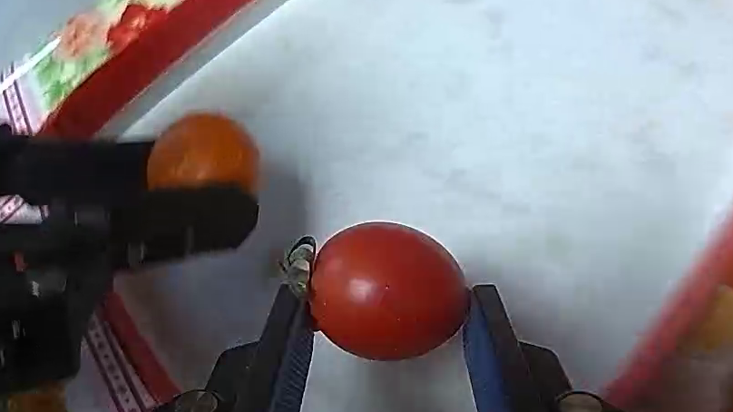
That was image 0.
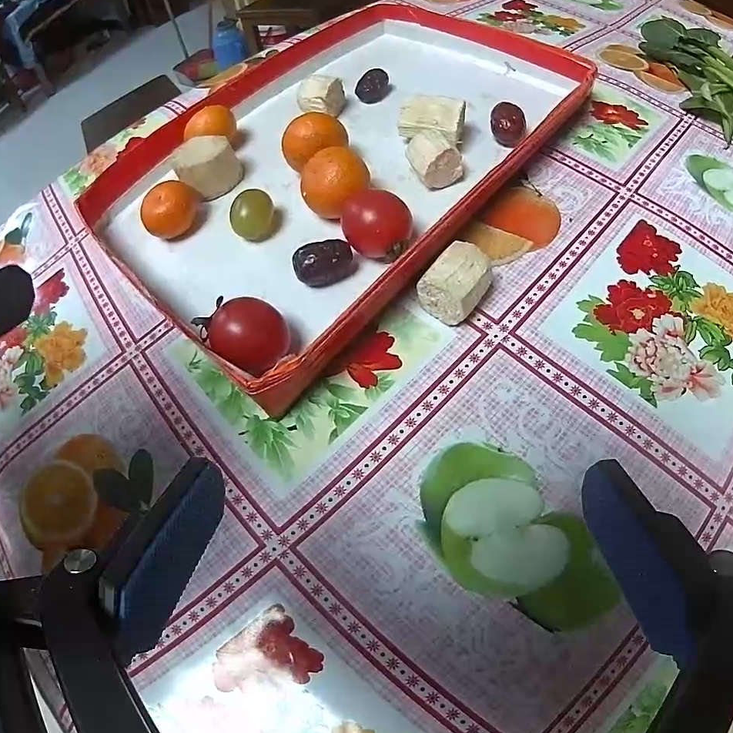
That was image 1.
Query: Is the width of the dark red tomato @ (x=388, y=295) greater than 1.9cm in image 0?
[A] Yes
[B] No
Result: [A]
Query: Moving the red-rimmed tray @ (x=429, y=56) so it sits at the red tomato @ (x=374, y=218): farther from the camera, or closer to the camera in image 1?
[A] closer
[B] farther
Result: [A]
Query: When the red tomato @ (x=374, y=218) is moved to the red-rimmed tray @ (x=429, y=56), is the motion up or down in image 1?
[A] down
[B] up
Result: [B]
